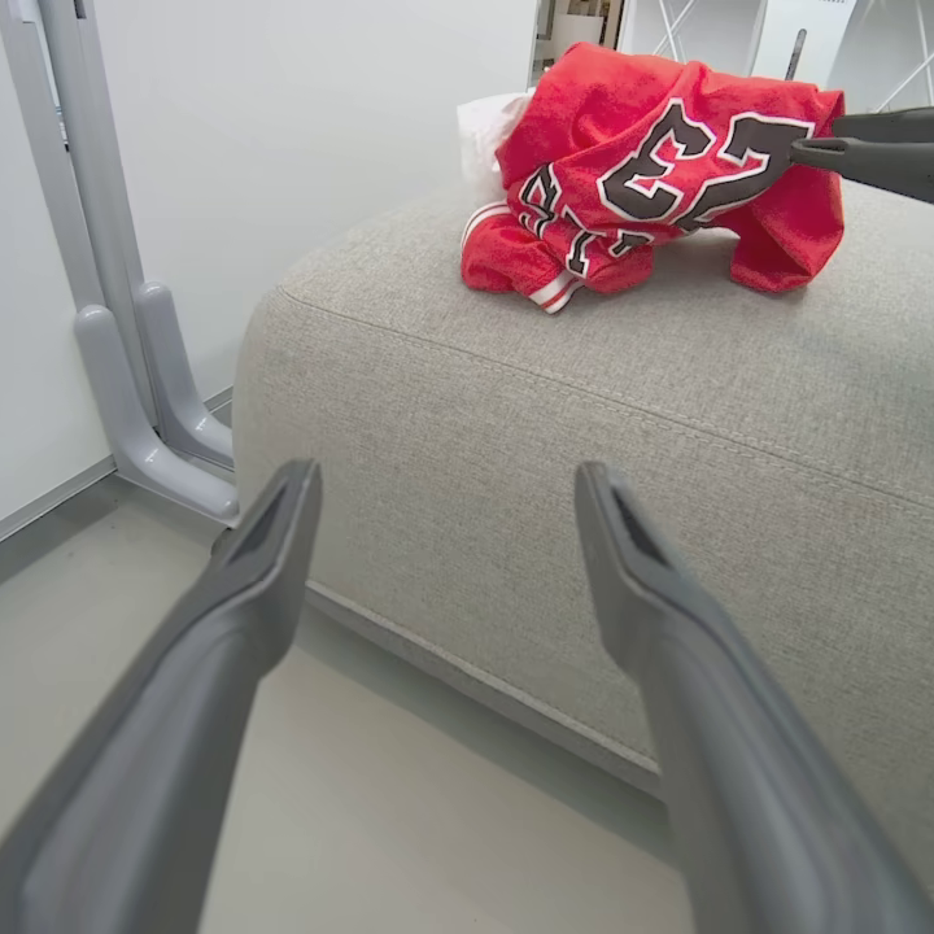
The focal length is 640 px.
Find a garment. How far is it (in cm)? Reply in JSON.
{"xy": [640, 153], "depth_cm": 31.4}
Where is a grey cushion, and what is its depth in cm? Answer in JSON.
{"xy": [916, 514], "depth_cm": 26.3}
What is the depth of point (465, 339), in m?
0.348
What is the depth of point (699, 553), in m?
0.294
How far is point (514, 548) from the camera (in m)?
0.343
